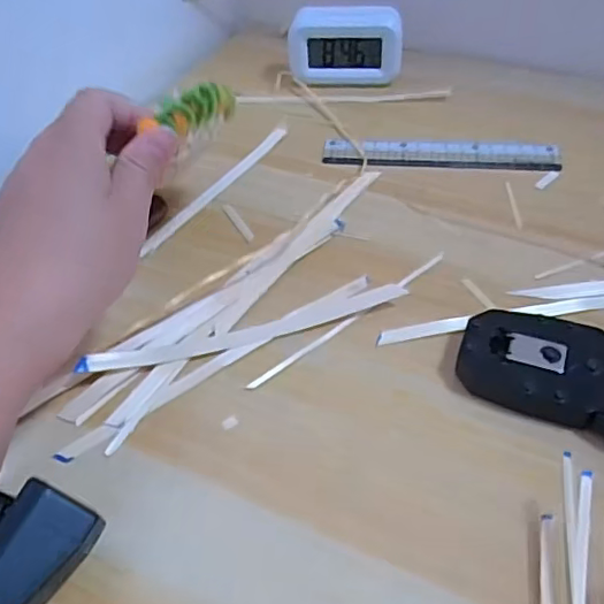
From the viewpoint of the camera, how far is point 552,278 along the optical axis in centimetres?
36.4

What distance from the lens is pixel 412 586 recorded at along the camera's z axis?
0.251m

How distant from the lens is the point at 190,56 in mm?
575

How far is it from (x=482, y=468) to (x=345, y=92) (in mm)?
331

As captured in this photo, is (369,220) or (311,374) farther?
(369,220)

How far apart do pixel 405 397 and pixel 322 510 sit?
0.071 metres

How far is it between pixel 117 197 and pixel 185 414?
0.353 ft

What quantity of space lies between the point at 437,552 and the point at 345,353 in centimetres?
11.0

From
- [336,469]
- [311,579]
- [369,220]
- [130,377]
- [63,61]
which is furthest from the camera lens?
[63,61]

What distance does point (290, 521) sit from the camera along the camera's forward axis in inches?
10.73

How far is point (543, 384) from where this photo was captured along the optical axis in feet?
0.969

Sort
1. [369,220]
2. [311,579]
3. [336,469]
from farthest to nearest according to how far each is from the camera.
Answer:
1. [369,220]
2. [336,469]
3. [311,579]

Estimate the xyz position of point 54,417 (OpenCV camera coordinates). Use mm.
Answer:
(-121, 56, 315)

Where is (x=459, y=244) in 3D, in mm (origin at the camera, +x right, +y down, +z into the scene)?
(93, -34, 387)

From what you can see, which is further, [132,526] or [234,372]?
[234,372]

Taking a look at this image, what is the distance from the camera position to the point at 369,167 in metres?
0.440

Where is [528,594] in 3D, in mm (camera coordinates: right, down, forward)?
(85, 110, 244)

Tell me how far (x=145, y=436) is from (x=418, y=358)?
14.0 centimetres

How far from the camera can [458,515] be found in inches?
10.55

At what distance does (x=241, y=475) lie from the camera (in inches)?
11.41

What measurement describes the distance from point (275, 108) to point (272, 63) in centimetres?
8.9

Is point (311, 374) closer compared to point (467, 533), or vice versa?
point (467, 533)

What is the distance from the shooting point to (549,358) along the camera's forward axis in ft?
1.002
